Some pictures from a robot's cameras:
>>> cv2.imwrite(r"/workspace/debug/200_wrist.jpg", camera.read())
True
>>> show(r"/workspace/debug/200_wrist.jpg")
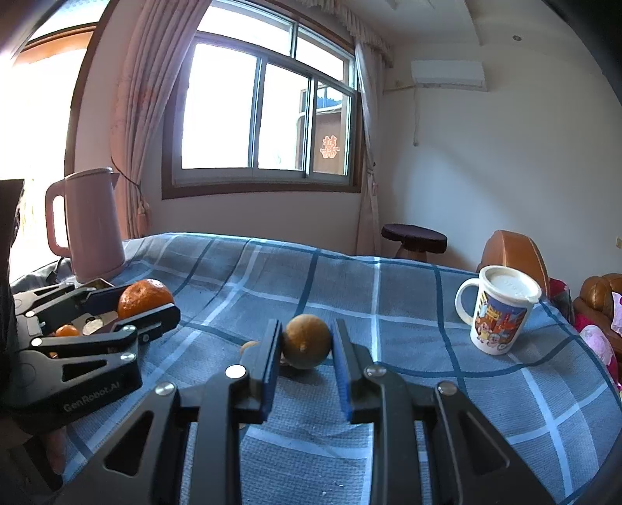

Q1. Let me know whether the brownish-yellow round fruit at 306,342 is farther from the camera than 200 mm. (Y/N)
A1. N

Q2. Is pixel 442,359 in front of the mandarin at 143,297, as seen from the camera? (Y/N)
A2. N

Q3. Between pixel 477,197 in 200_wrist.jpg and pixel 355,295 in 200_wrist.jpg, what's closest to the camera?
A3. pixel 355,295 in 200_wrist.jpg

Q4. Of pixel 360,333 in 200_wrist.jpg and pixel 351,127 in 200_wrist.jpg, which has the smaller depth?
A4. pixel 360,333 in 200_wrist.jpg

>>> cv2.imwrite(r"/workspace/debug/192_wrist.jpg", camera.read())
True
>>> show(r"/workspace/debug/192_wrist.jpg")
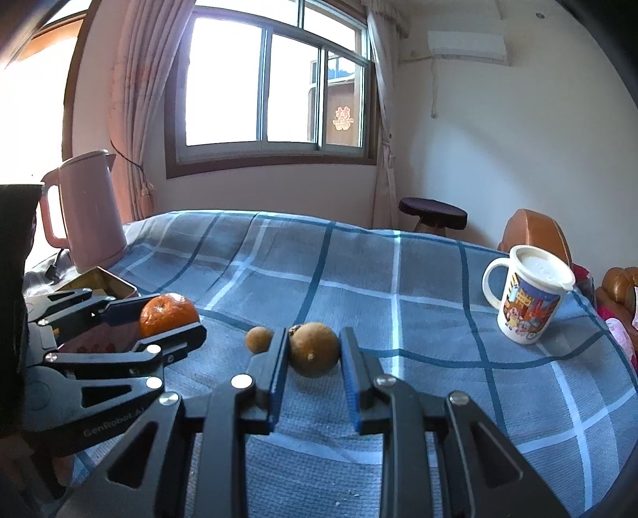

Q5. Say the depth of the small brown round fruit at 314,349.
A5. approximately 106 mm

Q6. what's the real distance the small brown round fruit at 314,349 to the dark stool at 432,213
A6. approximately 1949 mm

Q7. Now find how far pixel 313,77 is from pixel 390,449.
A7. approximately 2075 mm

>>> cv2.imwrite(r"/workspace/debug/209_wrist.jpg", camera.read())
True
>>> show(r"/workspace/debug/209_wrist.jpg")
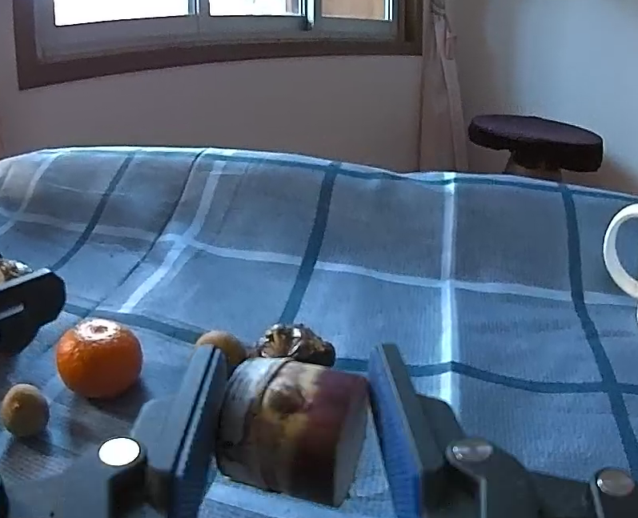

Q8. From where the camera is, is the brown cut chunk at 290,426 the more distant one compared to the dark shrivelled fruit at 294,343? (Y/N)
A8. N

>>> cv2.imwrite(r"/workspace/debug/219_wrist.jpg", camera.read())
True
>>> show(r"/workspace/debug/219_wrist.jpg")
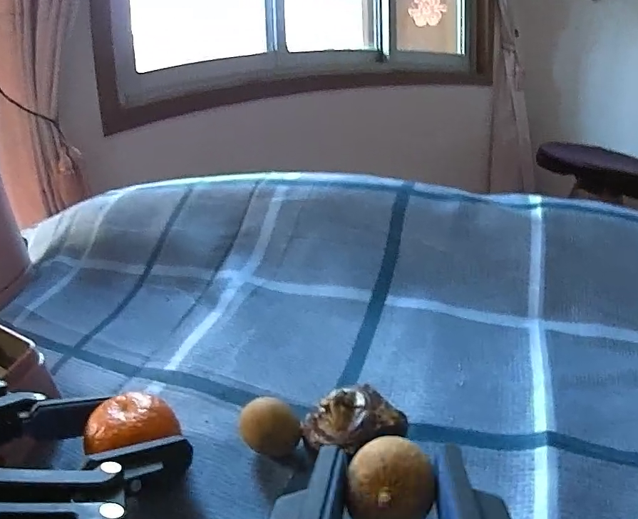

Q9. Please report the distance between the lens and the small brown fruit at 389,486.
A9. approximately 96 mm

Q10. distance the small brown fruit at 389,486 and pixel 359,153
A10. approximately 1681 mm

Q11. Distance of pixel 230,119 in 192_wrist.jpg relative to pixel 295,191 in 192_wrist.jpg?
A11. approximately 668 mm

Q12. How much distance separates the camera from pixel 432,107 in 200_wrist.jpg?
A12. approximately 1774 mm

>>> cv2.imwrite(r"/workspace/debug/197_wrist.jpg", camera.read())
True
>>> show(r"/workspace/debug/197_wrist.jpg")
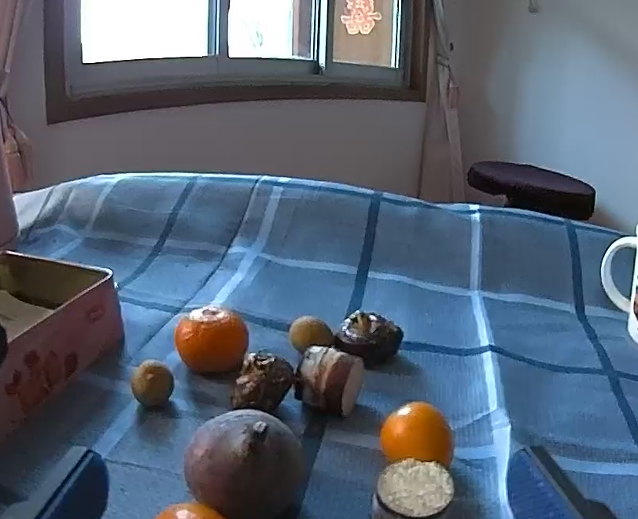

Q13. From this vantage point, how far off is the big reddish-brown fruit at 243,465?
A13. approximately 170 mm

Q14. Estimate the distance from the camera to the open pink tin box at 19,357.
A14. approximately 232 mm

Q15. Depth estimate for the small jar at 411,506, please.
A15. approximately 170 mm

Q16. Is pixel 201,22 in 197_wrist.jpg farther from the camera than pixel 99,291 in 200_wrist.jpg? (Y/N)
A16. Y

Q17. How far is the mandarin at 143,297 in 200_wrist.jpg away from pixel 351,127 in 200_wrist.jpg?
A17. approximately 2447 mm

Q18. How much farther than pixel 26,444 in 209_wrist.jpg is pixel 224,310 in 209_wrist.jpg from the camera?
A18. approximately 119 mm

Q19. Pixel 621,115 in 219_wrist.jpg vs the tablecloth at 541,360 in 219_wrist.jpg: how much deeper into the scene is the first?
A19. approximately 1614 mm

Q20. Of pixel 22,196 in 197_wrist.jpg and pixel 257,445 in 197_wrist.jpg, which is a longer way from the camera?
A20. pixel 22,196 in 197_wrist.jpg

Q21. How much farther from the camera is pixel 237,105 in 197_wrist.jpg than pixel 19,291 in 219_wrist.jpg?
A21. 1177 mm

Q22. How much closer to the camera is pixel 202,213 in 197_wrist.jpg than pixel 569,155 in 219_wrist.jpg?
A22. 1209 mm

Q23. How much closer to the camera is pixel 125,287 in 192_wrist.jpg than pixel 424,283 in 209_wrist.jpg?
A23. 127 mm

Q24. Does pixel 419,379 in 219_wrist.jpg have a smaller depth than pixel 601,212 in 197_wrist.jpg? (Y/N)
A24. Y

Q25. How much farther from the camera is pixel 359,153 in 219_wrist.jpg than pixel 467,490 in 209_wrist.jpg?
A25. 1627 mm

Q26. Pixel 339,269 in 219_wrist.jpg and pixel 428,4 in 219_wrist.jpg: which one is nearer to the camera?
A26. pixel 339,269 in 219_wrist.jpg

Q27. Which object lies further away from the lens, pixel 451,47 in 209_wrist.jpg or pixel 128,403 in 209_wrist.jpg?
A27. pixel 451,47 in 209_wrist.jpg

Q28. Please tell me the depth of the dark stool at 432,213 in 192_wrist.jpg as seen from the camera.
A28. approximately 1726 mm

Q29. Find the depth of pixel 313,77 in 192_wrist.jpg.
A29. approximately 1437 mm

